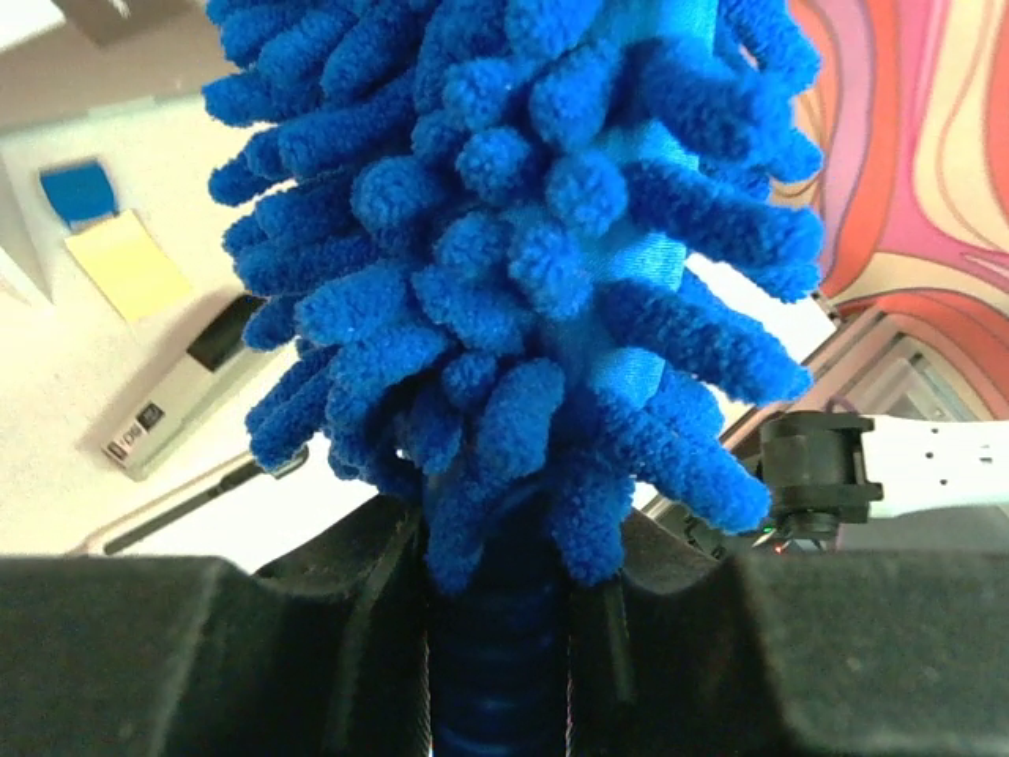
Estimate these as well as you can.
Check the length of the yellow sticky note at (117, 253).
3.2 in

Am I right that the yellow sticky note at (117, 253) is wider than 4.9 in?
No

